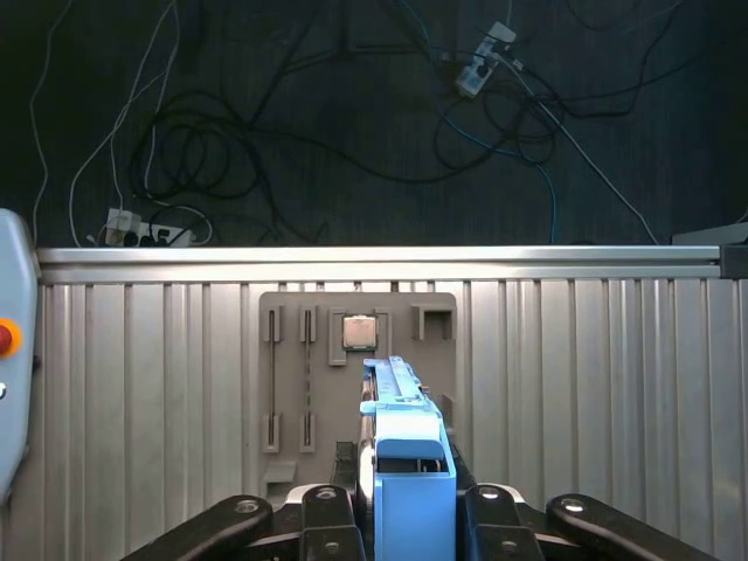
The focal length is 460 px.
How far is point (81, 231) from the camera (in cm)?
124.4
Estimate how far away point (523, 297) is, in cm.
50.7
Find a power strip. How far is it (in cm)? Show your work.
Pixel: (473, 76)
Opposite edges: (463, 94), (507, 27)
Apparent size = √((507 − 463)² + (94 − 27)²) = 80 px
Real size ≈ 23.5 cm
Depth = focal length × real size ÷ apparent size = 460 × 23.5 ÷ 80 = 135.1 cm
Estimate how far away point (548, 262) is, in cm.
50.9
